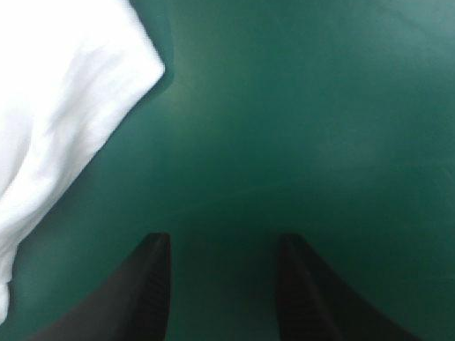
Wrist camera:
how far should the hand go to the side and up or down to be in front of the fabric at [47, 53]
Roughly is fine.
The lateral and vertical move bringing the gripper in line with the fabric at [47, 53] is 47 mm to the left and 57 mm up.
If the hand keeps moving straight where it points, how far until the fingertips are level with the fabric at [47, 53]? Roughly is fine.
For the fingertips to be even with the fabric at [47, 53], the arm must advance 15 mm.
